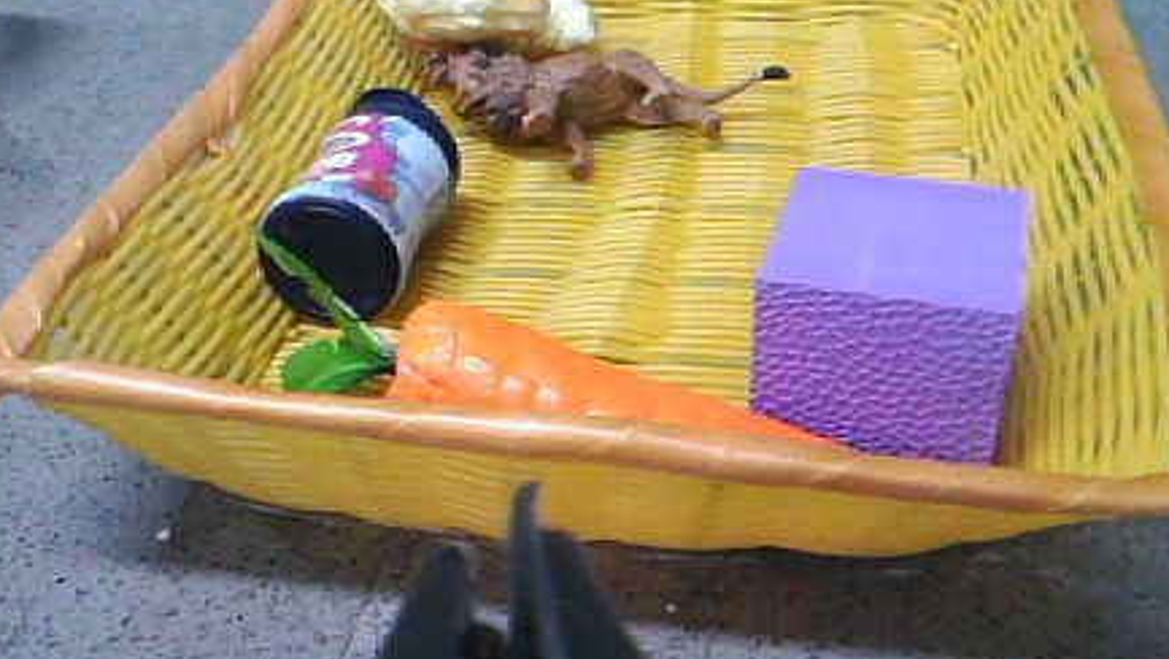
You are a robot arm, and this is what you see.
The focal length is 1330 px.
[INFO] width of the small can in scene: 4.3 centimetres
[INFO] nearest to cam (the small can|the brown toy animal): The small can
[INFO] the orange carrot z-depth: 34.4 centimetres
